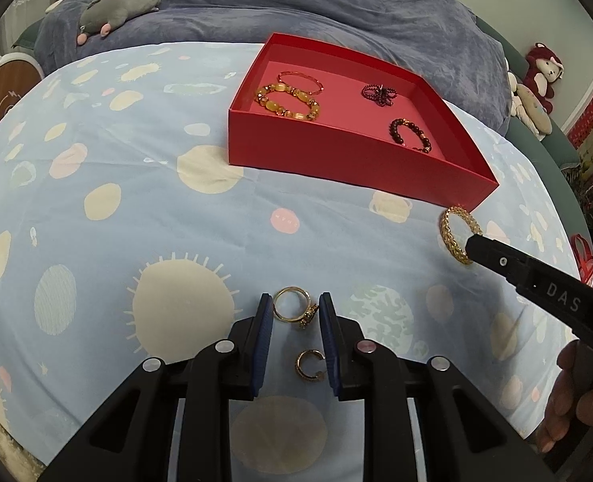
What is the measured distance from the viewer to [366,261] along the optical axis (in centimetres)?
15.8

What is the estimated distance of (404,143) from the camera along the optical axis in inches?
9.26

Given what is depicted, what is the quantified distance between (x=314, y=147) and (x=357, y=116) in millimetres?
133

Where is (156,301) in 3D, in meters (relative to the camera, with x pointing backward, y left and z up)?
(-0.118, 0.078, -0.034)

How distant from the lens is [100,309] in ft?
0.346

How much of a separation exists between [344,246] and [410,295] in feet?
0.190

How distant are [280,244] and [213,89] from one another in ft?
0.666

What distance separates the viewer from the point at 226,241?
145mm

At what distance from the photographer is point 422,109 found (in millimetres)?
295

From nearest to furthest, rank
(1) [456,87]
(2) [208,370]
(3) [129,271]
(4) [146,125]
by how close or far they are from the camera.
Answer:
(2) [208,370]
(3) [129,271]
(4) [146,125]
(1) [456,87]

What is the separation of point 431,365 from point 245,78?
0.683ft

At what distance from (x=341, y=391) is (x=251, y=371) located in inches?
1.17

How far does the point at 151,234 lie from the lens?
0.135 metres

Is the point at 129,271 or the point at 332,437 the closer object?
the point at 332,437

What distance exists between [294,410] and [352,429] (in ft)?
0.120

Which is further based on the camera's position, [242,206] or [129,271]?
[242,206]

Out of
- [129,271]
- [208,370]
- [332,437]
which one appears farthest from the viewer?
[129,271]

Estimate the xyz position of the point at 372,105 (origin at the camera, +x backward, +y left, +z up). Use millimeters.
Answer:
(-275, -99, 177)

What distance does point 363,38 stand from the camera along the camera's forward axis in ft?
2.134

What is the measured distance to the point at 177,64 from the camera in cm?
25.1

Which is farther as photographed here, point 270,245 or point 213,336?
point 270,245

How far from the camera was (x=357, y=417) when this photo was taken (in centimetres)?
10.9

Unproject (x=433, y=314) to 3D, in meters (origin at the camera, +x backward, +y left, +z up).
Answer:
(-0.149, -0.097, -0.052)
